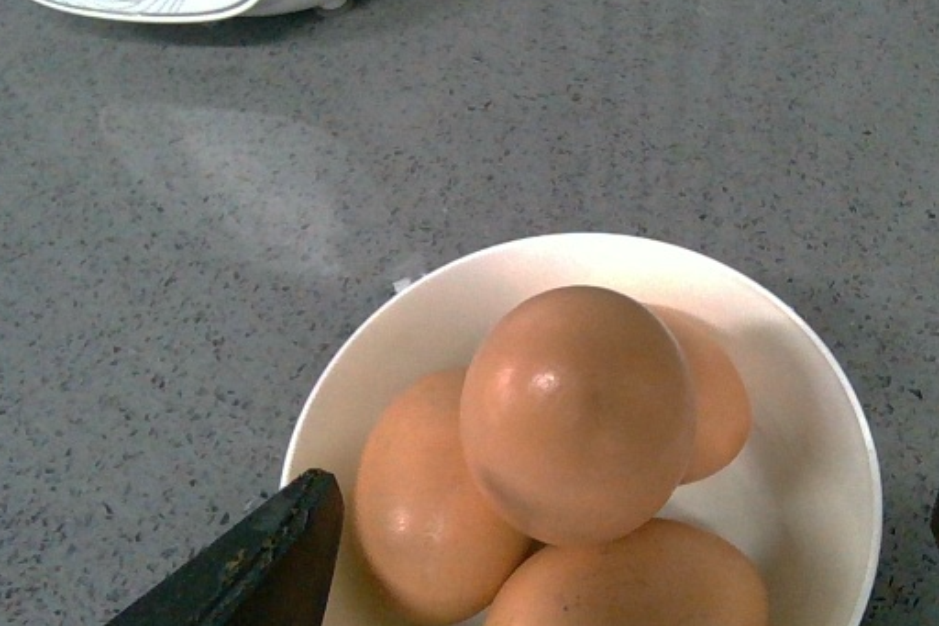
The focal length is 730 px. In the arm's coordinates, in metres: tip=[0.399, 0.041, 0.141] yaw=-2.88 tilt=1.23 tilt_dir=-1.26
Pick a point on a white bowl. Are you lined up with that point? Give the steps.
White bowl: at (795, 502)
Where the gripper would land if lowered straight down: (628, 589)
Offset right in the picture ≈ 0.036 m
Offset up in the picture ≈ 0.026 m
Picture right, in the arm's axes = (cos(yaw), sin(yaw)) = (cos(-2.88), sin(-2.88)) = (-0.966, -0.259)
Picture up, in the arm's axes = (-sin(yaw), cos(yaw)) = (0.259, -0.966)
Move = offset right × picture right + offset up × picture up = 0.036 × (-0.966, -0.259) + 0.026 × (0.259, -0.966) = (-0.028, -0.034) m
Goal = tip + move = (0.399, 0.041) + (-0.028, -0.034) = (0.371, 0.007) m
Distance to move = √((-0.028)² + (-0.034)²) = 0.044 m
Lined up (within 0.02 m)? 0.044 ≥ 0.02, so no
